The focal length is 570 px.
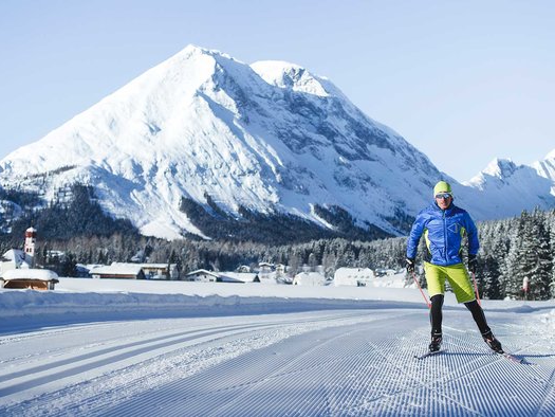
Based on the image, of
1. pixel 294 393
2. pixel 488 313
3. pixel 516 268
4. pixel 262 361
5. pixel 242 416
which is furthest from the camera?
pixel 516 268

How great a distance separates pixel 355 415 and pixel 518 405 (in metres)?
1.56

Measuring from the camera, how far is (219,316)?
15.9m

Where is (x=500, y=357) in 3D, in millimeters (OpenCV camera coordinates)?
(2974, 1981, 7473)

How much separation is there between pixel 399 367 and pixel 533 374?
1496 millimetres

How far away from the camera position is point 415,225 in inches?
299

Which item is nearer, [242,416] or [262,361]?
[242,416]

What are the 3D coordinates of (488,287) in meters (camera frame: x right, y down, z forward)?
(23.41, 8.72, 62.12)

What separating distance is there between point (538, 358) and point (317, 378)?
368cm

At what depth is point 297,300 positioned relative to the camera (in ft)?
96.7

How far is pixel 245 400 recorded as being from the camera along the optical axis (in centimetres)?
471

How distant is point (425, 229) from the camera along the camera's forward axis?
7.64 m

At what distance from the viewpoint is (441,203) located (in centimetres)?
752

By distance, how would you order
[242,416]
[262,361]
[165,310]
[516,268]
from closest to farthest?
[242,416] < [262,361] < [165,310] < [516,268]

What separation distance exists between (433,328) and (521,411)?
3.03 meters

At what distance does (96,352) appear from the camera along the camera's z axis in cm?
718

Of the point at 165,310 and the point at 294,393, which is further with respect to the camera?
the point at 165,310

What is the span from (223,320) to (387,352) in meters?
7.36

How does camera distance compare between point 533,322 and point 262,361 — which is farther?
point 533,322

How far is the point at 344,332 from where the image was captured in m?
10.7

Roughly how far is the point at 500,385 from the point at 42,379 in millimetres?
4393

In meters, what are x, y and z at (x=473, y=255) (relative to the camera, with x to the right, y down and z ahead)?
(2.62, 0.63, 7.52)

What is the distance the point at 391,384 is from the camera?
213 inches
